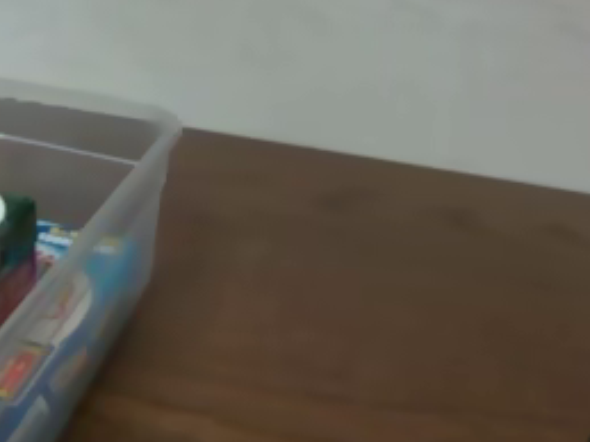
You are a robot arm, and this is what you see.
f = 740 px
The difference in camera distance, the point at (534, 3) minus the point at (265, 349), is 6.1 in.
The difference in camera distance, the point at (538, 94) minus the point at (101, 440), is 10.2 in.
The distance separating the point at (212, 131) and the point at (538, 94) is roughly 9.9 in.
The 3D distance between the point at (534, 3) and the point at (265, 349) comes to 12.8 in.
The point at (256, 402) lies at roughly 13.8 in from the camera.
From the camera's viewpoint, the closer of the point at (167, 142) and the point at (212, 131) is the point at (167, 142).
Taking depth into account, the point at (167, 142) and the point at (101, 440) are 5.4 in apart.
